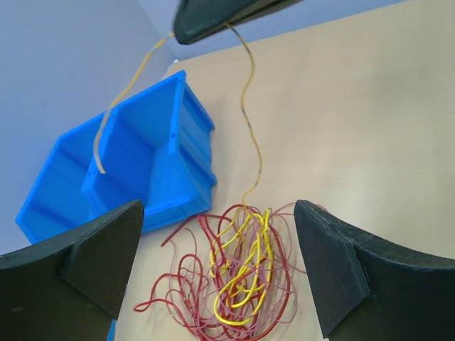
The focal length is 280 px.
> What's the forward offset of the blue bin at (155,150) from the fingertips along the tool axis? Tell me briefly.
Roughly 31.1 cm ahead of the tips.
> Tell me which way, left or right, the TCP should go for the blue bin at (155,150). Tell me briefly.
Should be left.
